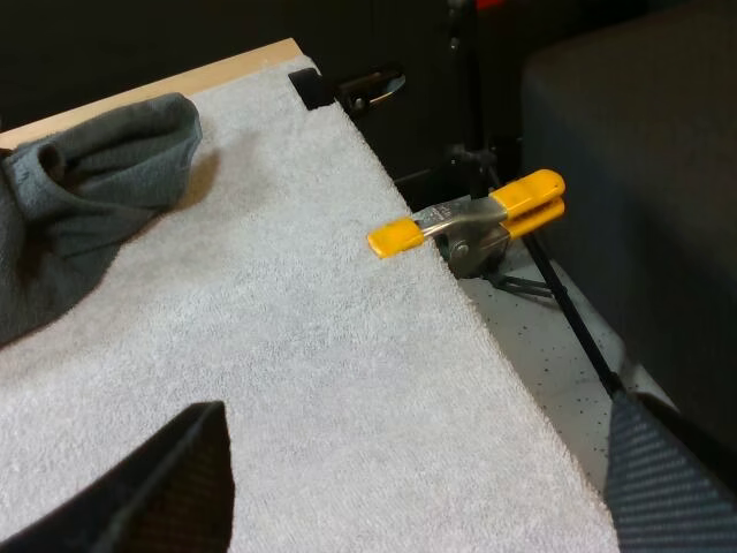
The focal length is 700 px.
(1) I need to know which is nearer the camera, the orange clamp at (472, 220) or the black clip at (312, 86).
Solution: the orange clamp
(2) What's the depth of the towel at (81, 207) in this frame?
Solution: 0.467m
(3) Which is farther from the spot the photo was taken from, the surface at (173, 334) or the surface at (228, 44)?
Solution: the surface at (228, 44)
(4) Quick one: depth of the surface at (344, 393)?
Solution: 0.369m
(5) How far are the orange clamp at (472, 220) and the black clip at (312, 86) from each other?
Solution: 0.227m
